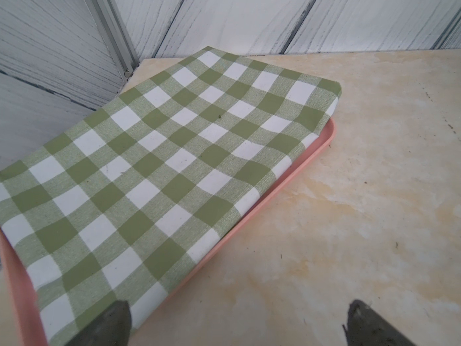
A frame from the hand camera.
### how far to strafe and how far to raise or lower to aim at the pink tray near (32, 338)
Round it. Answer in a sentence.
Move the gripper 12 cm left and 5 cm down.

### Operator question: is the green checked cloth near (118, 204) to the gripper's left in this view?
yes

### Along the line the hand is pointing, how far ahead of the fingertips does the pink tray lie? Round it. Tell me briefly.
Still 2 cm.

### What is the depth value of the green checked cloth? Round it. Tell me briefly.
Maybe 19 cm.

